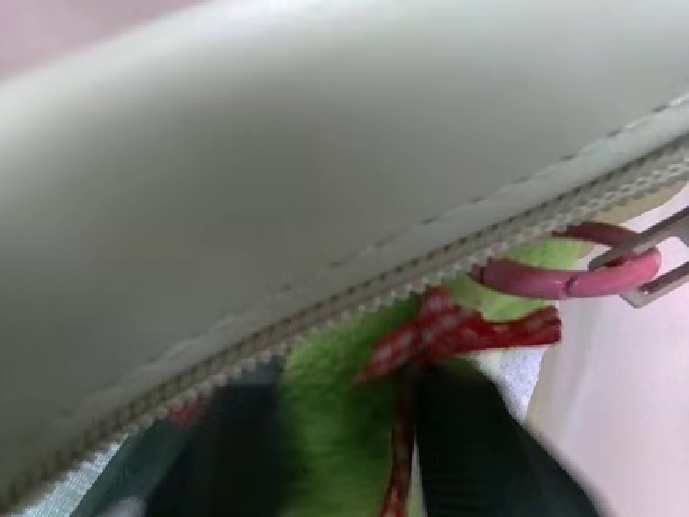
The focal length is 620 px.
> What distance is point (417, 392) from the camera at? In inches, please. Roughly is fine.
3 inches.
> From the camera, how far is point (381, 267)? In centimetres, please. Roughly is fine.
6 centimetres.
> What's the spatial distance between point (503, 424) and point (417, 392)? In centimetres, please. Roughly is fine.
1 centimetre.
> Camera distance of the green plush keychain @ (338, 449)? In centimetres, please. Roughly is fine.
8 centimetres.
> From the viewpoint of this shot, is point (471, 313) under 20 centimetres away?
Yes.
